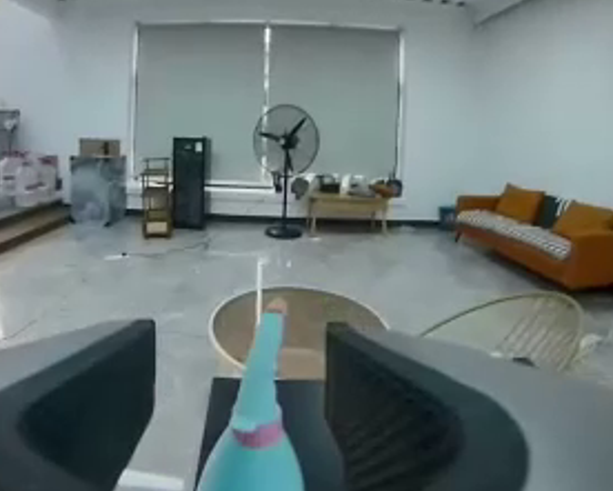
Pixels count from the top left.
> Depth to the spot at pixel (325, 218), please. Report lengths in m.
4.267 m
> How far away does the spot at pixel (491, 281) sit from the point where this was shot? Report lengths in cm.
274.7 cm
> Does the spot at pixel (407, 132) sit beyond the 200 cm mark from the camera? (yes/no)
yes
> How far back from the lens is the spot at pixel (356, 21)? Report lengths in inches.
137.6 in
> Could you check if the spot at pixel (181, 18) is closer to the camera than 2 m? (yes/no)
no
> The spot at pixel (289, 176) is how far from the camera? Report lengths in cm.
361.0 cm
